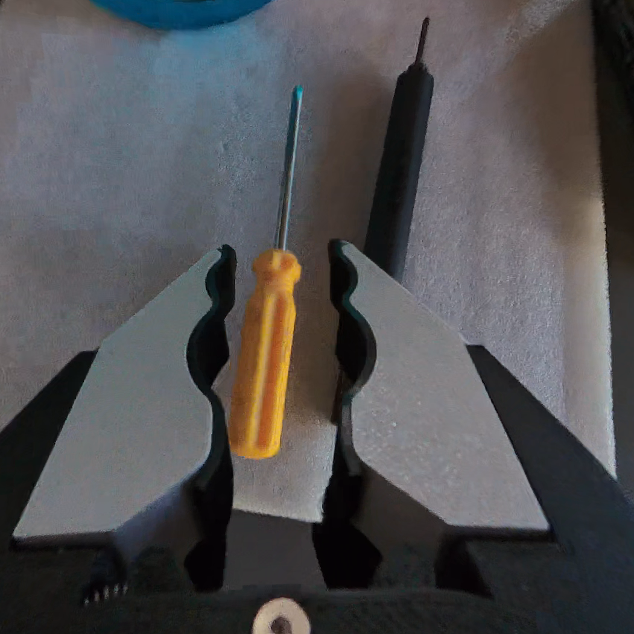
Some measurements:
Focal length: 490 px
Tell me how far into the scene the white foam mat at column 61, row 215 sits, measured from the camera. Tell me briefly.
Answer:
Estimated at 180 millimeters.
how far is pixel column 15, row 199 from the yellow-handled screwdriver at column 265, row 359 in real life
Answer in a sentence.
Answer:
I'd say 117 millimeters.
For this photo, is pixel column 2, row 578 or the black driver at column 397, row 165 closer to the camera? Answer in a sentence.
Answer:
The nearer one is pixel column 2, row 578.
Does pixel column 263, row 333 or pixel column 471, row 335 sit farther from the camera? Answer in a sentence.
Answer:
Pixel column 471, row 335 is further.
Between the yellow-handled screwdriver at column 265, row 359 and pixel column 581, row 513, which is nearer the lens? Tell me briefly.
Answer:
Going with pixel column 581, row 513.
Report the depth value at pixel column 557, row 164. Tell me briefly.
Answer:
About 231 millimeters from the camera.
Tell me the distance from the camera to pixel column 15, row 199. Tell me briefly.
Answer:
About 178 millimeters from the camera.
